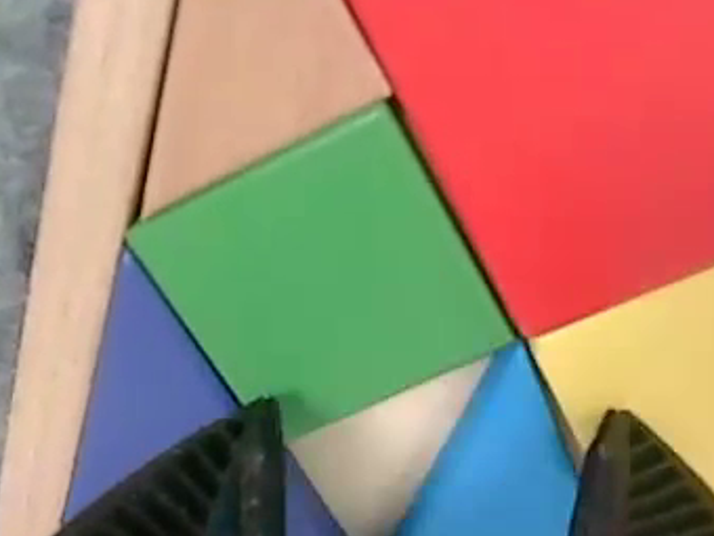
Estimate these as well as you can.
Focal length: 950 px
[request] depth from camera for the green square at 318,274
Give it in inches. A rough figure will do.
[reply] about 5 in
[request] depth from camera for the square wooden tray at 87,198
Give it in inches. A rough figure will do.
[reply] about 5 in
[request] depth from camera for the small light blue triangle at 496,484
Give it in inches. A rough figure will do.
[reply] about 5 in
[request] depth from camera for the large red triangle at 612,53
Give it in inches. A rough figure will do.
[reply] about 4 in
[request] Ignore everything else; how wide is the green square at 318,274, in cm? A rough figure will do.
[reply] about 4 cm
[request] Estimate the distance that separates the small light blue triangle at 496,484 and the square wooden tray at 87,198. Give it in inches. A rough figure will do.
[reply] about 3 in
